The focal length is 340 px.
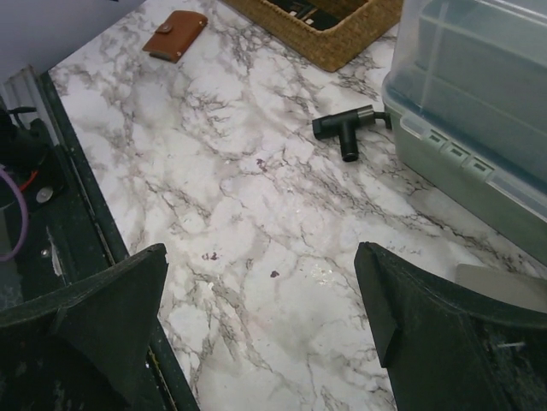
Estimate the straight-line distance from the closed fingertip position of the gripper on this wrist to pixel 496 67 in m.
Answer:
0.181

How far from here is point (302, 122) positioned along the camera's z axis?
450 mm

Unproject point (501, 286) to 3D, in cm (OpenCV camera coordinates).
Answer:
(19.8, 6.9, 29.2)

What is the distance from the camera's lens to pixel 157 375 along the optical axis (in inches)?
14.23

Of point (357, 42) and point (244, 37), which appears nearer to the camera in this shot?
point (357, 42)

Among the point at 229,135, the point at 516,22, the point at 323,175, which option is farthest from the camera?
the point at 229,135

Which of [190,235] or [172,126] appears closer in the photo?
[190,235]

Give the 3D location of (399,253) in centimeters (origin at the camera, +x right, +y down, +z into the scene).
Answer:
(12.8, 4.7, 34.6)

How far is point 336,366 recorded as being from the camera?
0.318 meters

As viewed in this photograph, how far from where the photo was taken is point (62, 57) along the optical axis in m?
0.729

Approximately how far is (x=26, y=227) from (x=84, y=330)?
1.693ft

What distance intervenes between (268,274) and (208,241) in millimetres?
90

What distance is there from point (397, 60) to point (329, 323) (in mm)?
247

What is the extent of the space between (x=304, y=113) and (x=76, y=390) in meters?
0.421

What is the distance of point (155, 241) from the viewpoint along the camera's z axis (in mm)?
434

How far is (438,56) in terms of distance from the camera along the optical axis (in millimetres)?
229

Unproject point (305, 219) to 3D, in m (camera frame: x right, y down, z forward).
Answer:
(0.034, 0.013, 0.390)

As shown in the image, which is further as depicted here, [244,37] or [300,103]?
[244,37]

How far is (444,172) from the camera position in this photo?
32.0 centimetres

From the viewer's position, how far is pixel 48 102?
0.639 m

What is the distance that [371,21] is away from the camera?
1.456 feet

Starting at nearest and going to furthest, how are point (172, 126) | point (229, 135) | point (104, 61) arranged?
point (229, 135) → point (172, 126) → point (104, 61)

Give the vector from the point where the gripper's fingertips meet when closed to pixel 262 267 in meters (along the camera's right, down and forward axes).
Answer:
(-0.009, 0.048, 0.230)

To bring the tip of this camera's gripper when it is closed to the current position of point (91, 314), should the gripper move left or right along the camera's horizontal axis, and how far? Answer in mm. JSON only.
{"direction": "left", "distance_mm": 44}

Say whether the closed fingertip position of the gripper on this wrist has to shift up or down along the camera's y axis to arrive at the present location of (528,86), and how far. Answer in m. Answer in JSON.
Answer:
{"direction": "up", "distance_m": 0.090}

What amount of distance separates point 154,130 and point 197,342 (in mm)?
327

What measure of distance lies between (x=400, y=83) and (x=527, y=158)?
11.1cm
